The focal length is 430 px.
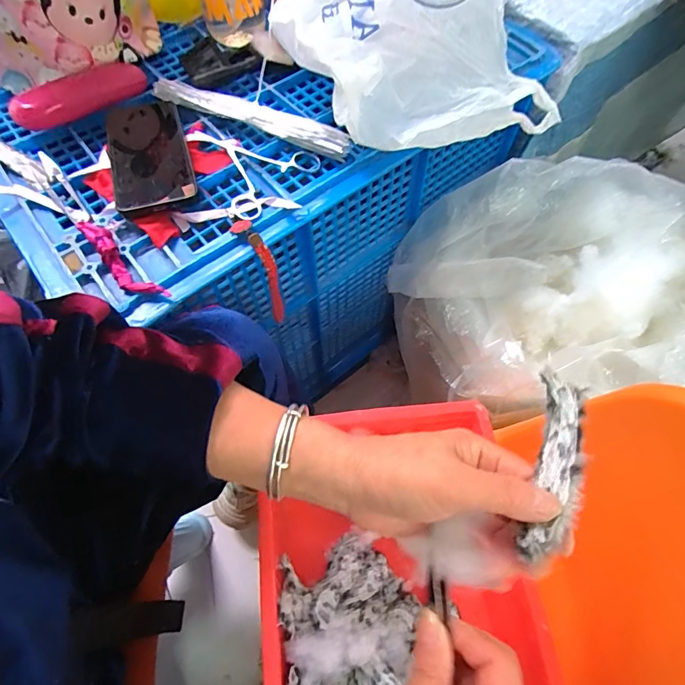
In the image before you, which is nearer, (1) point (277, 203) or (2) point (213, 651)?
(1) point (277, 203)

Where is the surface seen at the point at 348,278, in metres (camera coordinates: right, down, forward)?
(0.008, -0.091, 0.613)

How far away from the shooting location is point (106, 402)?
0.939 ft

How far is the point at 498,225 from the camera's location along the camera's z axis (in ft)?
1.80

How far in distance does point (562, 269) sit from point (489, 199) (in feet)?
0.57

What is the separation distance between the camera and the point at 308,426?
0.923ft

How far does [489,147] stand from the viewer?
2.005ft

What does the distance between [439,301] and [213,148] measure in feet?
1.08

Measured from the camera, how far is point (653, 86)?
0.79m

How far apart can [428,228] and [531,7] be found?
1.096ft

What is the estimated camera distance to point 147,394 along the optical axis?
0.954ft

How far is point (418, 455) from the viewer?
0.25 m

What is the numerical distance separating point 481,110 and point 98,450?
461mm

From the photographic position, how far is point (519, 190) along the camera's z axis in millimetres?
520

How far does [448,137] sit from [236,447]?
382 millimetres

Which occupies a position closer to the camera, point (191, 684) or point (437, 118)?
point (437, 118)

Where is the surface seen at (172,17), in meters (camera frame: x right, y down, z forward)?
(-0.230, -0.439, 0.584)

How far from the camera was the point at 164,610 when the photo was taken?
1.553 ft

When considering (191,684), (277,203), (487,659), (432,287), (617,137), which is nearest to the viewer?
(487,659)

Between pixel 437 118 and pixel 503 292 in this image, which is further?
pixel 503 292

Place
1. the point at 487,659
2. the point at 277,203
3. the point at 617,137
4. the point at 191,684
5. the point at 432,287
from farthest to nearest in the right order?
the point at 617,137, the point at 191,684, the point at 432,287, the point at 277,203, the point at 487,659

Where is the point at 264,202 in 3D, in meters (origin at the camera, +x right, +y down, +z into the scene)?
(-0.080, -0.143, 0.441)

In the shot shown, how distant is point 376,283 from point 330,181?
10.49 inches
